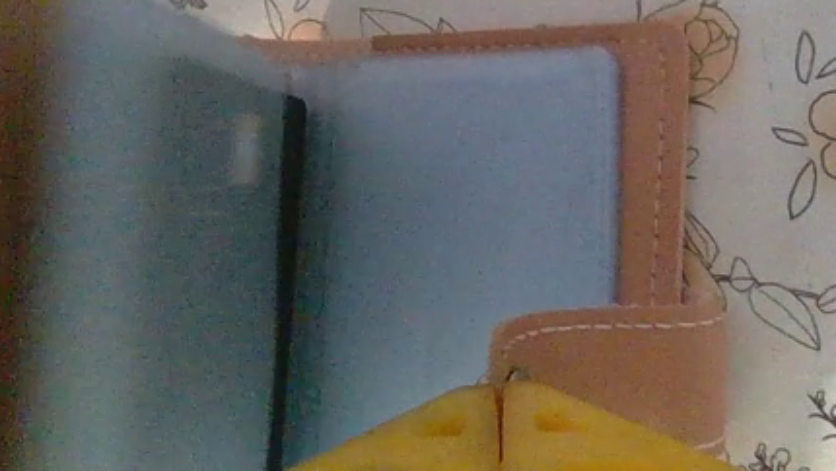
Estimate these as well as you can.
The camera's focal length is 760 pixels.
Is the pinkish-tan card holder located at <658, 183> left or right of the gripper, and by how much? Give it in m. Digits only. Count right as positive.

0.025

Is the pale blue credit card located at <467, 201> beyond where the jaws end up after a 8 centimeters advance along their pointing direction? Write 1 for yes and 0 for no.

0

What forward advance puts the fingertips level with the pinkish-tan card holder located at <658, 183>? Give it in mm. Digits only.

34

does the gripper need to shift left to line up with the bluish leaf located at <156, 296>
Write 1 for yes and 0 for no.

1

